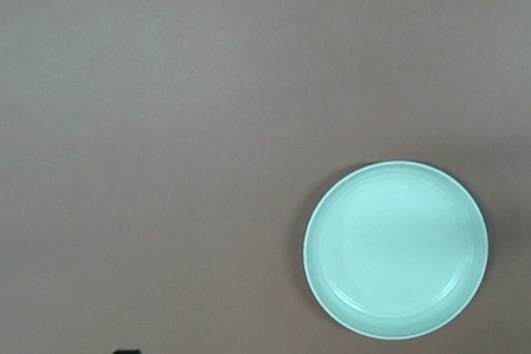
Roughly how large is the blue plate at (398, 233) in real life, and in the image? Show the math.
Actual size ~ 19.9 cm
Edge pixels: (303, 250), (487, 250)
Size in pixels = 487 - 303 = 184 px
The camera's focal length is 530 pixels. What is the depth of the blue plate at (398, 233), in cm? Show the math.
Depth = focal length * actual size / size in pixels = 530 * 19.9 / 184 = 57.3 cm
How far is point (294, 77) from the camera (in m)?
0.566
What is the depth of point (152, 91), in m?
0.563
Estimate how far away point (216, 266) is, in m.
0.596
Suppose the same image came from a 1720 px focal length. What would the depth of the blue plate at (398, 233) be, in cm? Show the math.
Depth = focal length * actual size / size in pixels = 1720 * 19.9 / 184 = 186.0 cm
